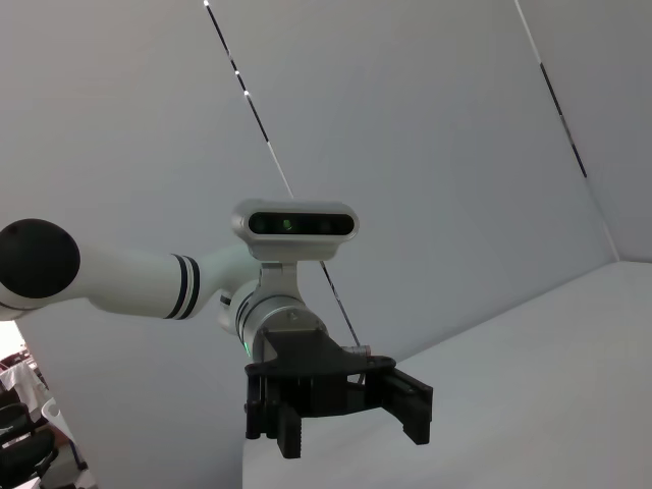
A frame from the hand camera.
1. Seen from the camera, which is farther off, the spot at (496, 112) or the spot at (607, 408)?
the spot at (496, 112)
2. Depth reading at the spot at (377, 207), in cm? No need to be exact. Write numbers in words.
eighty-eight centimetres
3. How far into the scene is the spot at (424, 152), counting from the camera, in cm? No need to be exact. Write numbers in words.
eighty-nine centimetres
4. Along the viewing direction, how far away is the spot at (355, 322), in cm? No need to be exact. Write numbers in words.
eighty-nine centimetres
5. From the camera, how far is the spot at (350, 105), in cm? No need to be exact. Write numbers in words.
eighty-seven centimetres
